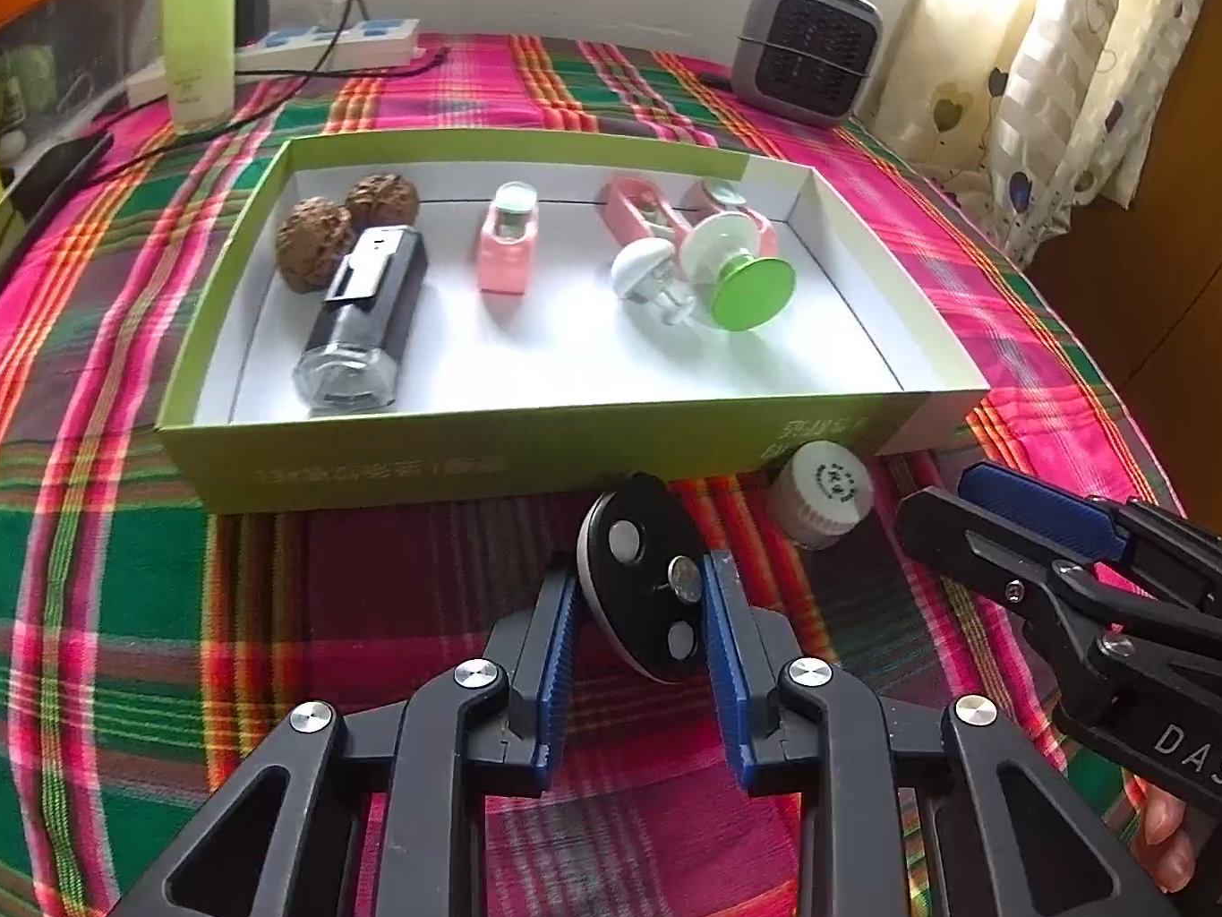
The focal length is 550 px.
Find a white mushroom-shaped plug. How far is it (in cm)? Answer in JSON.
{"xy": [646, 272], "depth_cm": 17.9}
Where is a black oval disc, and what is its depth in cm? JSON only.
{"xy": [636, 527], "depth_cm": 11.7}
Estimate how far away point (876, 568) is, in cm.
15.4
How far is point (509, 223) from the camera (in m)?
0.182
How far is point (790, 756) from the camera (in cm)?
6.5
